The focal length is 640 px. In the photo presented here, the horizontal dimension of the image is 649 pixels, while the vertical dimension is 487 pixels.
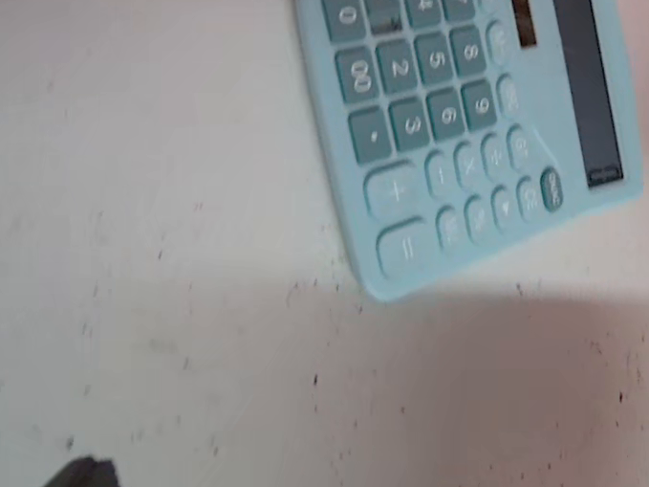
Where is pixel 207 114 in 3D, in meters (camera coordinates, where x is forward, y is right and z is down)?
(0.228, -0.037, -0.042)

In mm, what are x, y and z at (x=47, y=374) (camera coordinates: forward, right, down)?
(213, -75, 32)

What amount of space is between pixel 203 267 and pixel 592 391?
0.711ft

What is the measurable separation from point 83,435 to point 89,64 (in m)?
0.103

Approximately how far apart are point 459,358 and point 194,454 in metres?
0.113

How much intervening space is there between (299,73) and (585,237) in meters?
0.178

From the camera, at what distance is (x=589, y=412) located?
0.331 m

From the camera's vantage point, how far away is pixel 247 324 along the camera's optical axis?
0.240 metres

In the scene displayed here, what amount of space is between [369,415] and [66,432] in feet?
0.340

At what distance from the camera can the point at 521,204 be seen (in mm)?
269

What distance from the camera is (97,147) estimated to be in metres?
0.214

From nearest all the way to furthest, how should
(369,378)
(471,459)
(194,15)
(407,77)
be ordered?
(194,15)
(407,77)
(369,378)
(471,459)

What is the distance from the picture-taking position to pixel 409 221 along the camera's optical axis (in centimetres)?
25.1

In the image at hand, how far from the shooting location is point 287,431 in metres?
0.250

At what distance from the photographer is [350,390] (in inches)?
10.27

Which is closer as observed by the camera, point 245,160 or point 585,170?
point 245,160

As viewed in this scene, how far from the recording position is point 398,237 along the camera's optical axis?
0.249 metres

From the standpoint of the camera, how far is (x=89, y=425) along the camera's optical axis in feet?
0.721

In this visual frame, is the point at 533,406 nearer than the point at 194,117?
No

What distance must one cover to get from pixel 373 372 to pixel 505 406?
7.7 centimetres

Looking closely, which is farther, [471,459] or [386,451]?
[471,459]

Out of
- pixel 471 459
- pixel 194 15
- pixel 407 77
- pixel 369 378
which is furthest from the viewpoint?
pixel 471 459

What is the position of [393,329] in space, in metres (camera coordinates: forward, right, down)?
(0.269, 0.030, 0.032)
